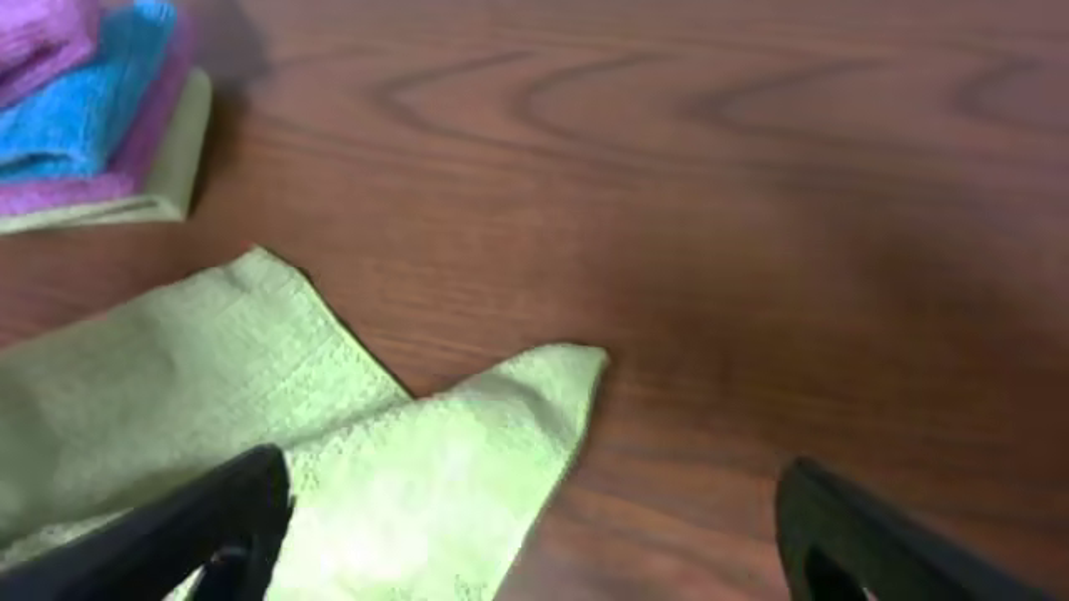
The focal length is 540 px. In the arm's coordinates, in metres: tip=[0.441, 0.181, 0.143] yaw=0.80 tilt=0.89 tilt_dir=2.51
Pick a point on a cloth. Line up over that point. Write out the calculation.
Cloth: at (251, 416)
Where the gripper would land: (588, 532)
Gap right in the image ≈ -0.163 m
Gap up in the image ≈ 0.052 m
Image right, in the arm's axes = (cos(yaw), sin(yaw)) = (cos(0.80), sin(0.80)) = (0.697, 0.717)
Image up, in the arm's axes = (-sin(yaw), cos(yaw)) = (-0.717, 0.697)
Move = gap right * image right + gap up * image up = -0.163 * (0.697, 0.717) + 0.052 * (-0.717, 0.697) = (-0.151, -0.081) m
Target = tip + move = (0.441, 0.181) + (-0.151, -0.081) = (0.290, 0.100) m
Length of the move = sqrt((-0.151)^2 + (-0.081)^2) = 0.171 m
Lined up before moving (within 0.02 m)? 0.171 >= 0.02, so no
